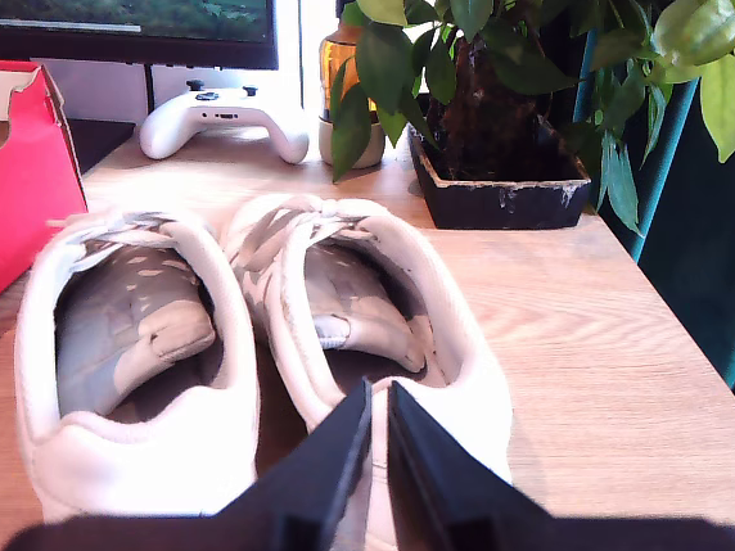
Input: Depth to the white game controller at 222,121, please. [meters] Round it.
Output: Maybe 0.56 m.
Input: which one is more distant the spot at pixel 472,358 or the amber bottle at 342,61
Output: The amber bottle at 342,61 is the farther one.
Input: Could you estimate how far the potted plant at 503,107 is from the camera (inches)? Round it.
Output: Its depth is about 19 in.
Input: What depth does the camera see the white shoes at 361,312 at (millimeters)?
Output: About 271 mm.
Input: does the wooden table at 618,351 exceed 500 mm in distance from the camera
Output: No
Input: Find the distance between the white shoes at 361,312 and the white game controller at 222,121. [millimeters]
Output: Best guess: 362 mm.
